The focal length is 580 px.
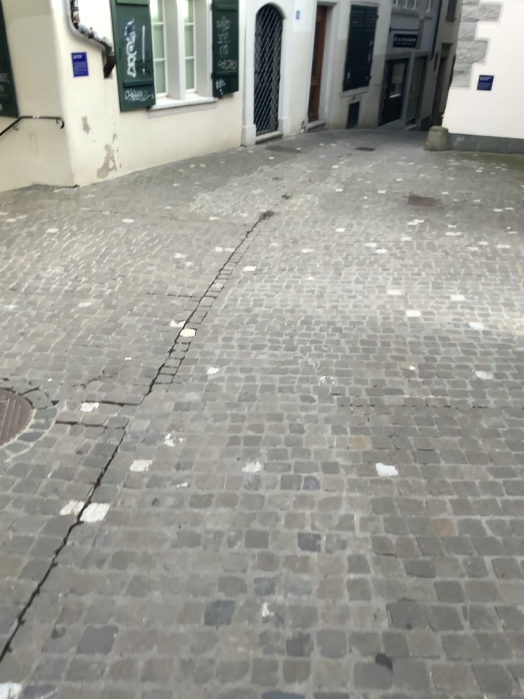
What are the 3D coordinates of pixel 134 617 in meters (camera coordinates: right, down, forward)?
(-0.38, 0.83, 1.75)

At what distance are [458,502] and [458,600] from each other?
0.49m

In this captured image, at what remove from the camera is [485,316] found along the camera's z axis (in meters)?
4.00

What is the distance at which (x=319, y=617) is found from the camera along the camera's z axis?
5.69ft

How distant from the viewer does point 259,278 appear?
4.70m

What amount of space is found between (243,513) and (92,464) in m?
0.73

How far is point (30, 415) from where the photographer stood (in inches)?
111

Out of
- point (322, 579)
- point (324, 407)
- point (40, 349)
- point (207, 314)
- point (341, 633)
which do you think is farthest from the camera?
point (207, 314)

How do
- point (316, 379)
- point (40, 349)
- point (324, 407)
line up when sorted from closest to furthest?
point (324, 407)
point (316, 379)
point (40, 349)

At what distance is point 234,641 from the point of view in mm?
1665

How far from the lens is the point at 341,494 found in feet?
7.48

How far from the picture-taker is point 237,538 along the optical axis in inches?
81.1

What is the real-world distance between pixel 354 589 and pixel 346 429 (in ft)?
3.24

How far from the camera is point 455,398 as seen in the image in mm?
2988

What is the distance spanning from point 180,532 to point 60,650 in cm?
56

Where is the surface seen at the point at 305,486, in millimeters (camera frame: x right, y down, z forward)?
(181, 582, 2334)

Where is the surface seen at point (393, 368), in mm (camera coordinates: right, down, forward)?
(758, 153, 3318)

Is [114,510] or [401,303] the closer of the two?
[114,510]

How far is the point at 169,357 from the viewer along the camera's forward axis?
348 centimetres

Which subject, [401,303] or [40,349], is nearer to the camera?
[40,349]

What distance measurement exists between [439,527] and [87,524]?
1287 mm

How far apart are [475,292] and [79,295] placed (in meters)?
2.99

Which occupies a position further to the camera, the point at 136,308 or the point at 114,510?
the point at 136,308
